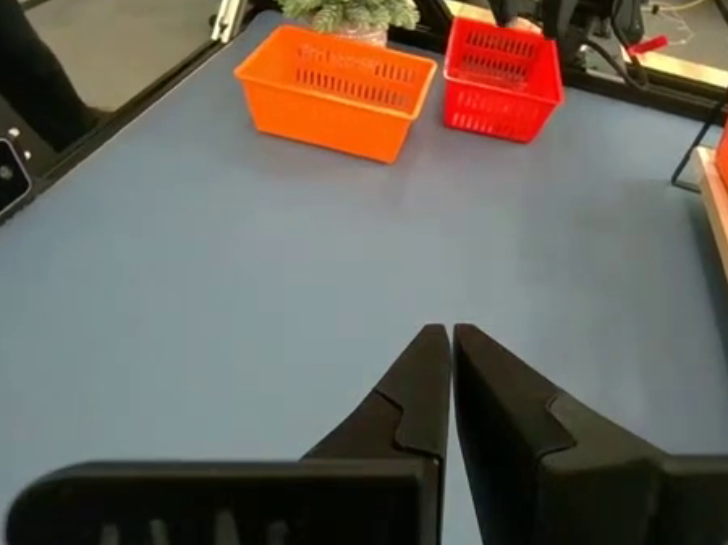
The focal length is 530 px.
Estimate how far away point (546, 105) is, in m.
0.470
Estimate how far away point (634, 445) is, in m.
0.060
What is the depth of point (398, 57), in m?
0.482
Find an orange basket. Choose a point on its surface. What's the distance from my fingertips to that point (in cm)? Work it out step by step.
Where the fingertips would meet: at (462, 353), depth ≈ 10.9 cm
Orange basket: at (361, 114), depth ≈ 41.6 cm
Ahead = object depth - fingertip depth = 41.6 - 10.9 = 30.7 cm
Right of the fingertips ≈ -5.0 cm
Down from the fingertips ≈ -13.6 cm
Total distance = √(ahead² + right² + down²) = √(30.7² + (-5.0)² + (-13.6)²) = 33.9 cm
